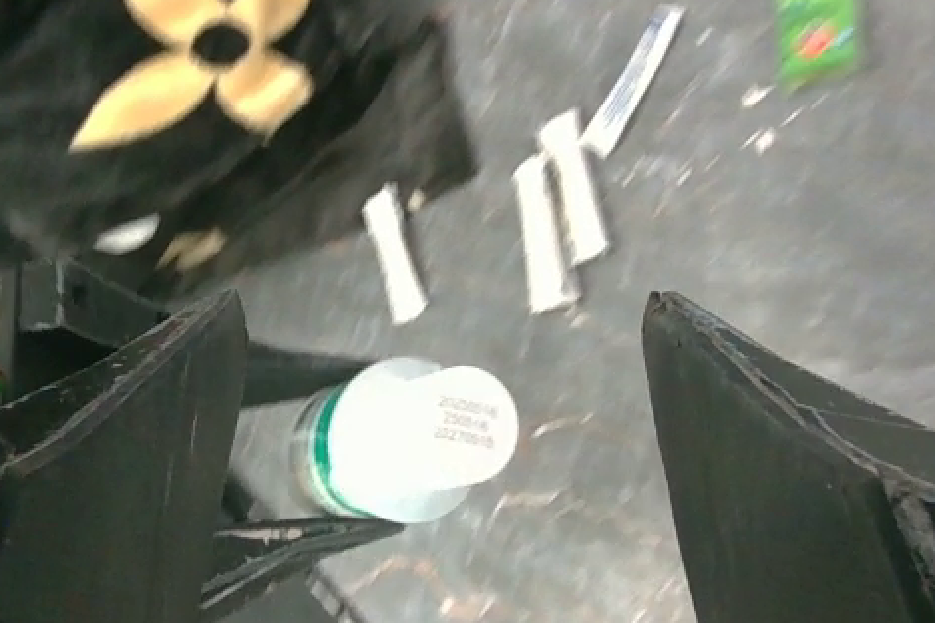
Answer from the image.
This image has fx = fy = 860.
Looking down the gripper's axis, the fingertips are behind the black blanket at x=24, y=14 by 0.308 meters.
The side offset from the fingertips to the white bottle at x=404, y=436 works out to 0.010 meters left.
The left/right gap between the gripper fingers and the black blanket at x=24, y=14 measures 0.238 meters left.
